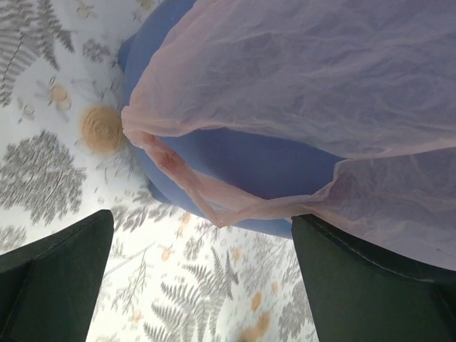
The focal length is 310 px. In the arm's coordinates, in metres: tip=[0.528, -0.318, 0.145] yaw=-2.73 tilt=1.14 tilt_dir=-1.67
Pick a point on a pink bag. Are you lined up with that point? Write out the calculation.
Pink bag: at (234, 60)
Going straight down, the gripper lands at: (203, 212)
Error right in the image ≈ -0.010 m, ignoring height (the point only appears right of the landing spot because of the viewpoint)
Error up in the image ≈ 0.064 m
Image right, in the arm's axes = (cos(yaw), sin(yaw)) = (cos(-2.73), sin(-2.73)) = (-0.916, -0.400)
Image up, in the arm's axes = (-sin(yaw), cos(yaw)) = (0.400, -0.916)
Move = error right * image right + error up * image up = -0.010 * (-0.916, -0.400) + 0.064 * (0.400, -0.916) = (0.035, -0.055) m
Goal = tip + move = (0.528, -0.318) + (0.035, -0.055) = (0.563, -0.373) m
Length of the move = sqrt(0.035^2 + (-0.055)^2) = 0.065 m
Lined up (within 0.02 m)? 0.065 >= 0.02, so no
